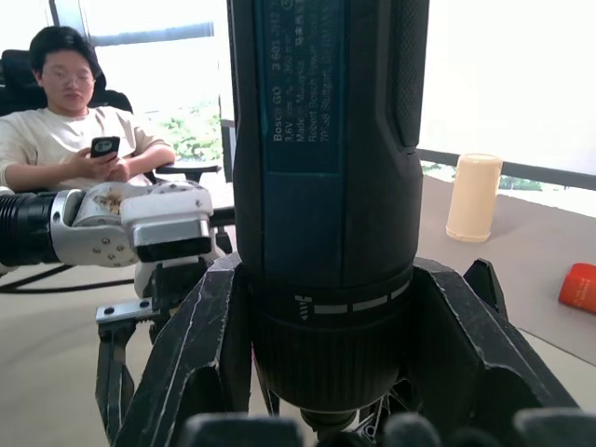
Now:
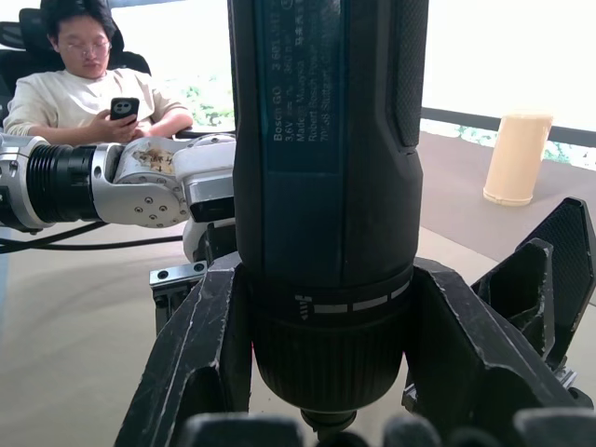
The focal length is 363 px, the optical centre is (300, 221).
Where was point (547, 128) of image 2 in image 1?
[498, 170]
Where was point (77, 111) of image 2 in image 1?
[58, 149]
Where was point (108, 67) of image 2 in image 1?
[90, 104]
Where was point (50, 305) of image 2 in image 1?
[7, 353]
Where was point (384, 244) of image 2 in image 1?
on the gripper
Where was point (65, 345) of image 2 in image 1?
[18, 396]
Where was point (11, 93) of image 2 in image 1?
out of view
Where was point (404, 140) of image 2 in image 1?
on the gripper
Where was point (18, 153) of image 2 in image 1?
out of view
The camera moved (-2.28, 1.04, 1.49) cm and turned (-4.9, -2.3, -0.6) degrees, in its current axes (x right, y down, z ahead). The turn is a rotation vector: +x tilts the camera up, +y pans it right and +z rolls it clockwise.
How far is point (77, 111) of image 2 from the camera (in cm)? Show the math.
Match in image 1: (58, 149)
Lens distortion: small
Without the rotation = (58, 149) rotated by (4.9, 2.3, 0.6) degrees = (75, 116)
Disparity in y = 116 - 111 = 5 px, too small to triangulate
Depth ≈ 107.0 cm
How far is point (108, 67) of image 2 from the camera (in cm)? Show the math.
Match in image 1: (90, 104)
Lens distortion: small
Without the rotation = (90, 104) rotated by (4.9, 2.3, 0.6) degrees = (104, 70)
Disparity in x = 104 - 108 = -4 px, too small to triangulate
Depth ≈ 123.1 cm
